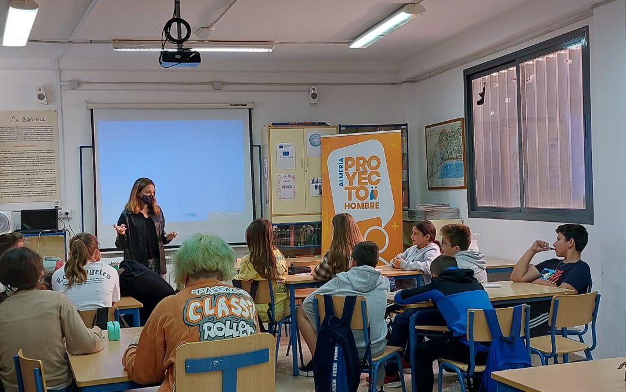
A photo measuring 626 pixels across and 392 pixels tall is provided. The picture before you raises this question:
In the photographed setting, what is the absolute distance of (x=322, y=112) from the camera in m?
8.48

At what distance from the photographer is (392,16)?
593 cm

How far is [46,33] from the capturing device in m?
6.39

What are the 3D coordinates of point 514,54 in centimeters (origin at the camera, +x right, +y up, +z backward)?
(200, 140, -642)

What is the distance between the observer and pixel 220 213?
26.6ft

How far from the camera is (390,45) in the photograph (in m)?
7.52

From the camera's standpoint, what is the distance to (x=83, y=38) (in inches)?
262

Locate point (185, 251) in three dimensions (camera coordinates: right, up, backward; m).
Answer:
(-0.54, -0.23, -2.76)

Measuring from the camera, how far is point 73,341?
9.55 feet

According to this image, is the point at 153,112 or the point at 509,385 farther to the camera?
the point at 153,112

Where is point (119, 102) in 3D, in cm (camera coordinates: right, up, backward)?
(-233, 112, -777)

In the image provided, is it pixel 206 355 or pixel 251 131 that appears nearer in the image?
pixel 206 355

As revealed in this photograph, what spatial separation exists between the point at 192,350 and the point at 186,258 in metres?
0.44

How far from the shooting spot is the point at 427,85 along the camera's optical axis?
8240mm

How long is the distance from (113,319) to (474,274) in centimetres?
236

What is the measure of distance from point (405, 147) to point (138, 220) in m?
3.69

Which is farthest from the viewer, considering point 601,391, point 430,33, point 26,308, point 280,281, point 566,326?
point 430,33

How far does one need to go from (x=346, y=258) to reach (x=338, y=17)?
8.08 feet

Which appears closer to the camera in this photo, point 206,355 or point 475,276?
point 206,355

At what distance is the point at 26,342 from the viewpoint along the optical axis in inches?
112

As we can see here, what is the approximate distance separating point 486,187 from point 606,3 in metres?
2.52

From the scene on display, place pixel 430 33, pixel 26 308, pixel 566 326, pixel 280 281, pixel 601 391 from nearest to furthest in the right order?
1. pixel 601 391
2. pixel 26 308
3. pixel 566 326
4. pixel 280 281
5. pixel 430 33

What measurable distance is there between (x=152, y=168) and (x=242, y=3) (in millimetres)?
2919
